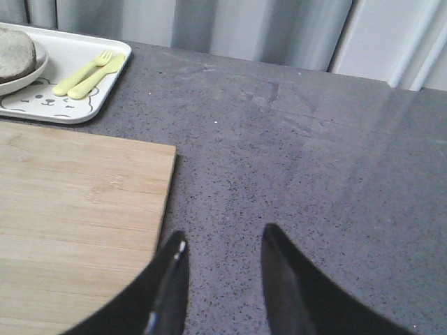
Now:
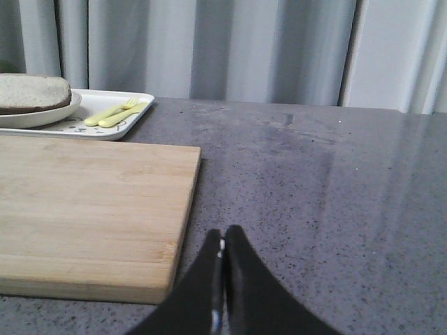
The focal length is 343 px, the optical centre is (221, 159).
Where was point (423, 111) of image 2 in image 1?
[412, 86]
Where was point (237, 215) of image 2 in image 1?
[205, 245]
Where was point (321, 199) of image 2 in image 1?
[288, 224]
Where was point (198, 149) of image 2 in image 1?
[173, 149]
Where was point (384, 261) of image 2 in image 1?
hidden
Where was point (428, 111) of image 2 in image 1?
[417, 86]
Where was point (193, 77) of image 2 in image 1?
[177, 22]
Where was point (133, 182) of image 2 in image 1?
[102, 204]
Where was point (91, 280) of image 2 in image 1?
out of view
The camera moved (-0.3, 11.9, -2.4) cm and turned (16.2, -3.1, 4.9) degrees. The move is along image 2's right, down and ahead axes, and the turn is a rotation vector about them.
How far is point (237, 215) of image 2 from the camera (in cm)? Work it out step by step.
Same point in image 1: (205, 245)
Lens distortion: small
With the camera's turn undone = (205, 245) rotated by (-16.2, 3.1, -4.9) degrees = (236, 359)
Parallax in y = 359 − 215 = 144 px
Pixels from centre = 359 − 159 = 200 px
Depth = (focal length × move down − pixels from centre × move ahead) ÷ parallax = (343 × 11.9 − 200 × (-2.4)) ÷ 144 = (4081.7 − (-480)) ÷ 144 = 4561.7 ÷ 144 = 31.7 cm
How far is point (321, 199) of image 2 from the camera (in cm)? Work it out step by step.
Same point in image 1: (288, 224)
Lens distortion: small
With the camera's turn undone = (288, 224) rotated by (-16.2, 3.1, -4.9) degrees = (326, 327)
Parallax in y = 327 − 199 = 128 px
Pixels from centre = 327 − 159 = 168 px
Depth = (focal length × move down − pixels from centre × move ahead) ÷ parallax = (343 × 11.9 − 168 × (-2.4)) ÷ 128 = (4081.7 − (-403.2)) ÷ 128 = 4484.9 ÷ 128 = 35.0 cm
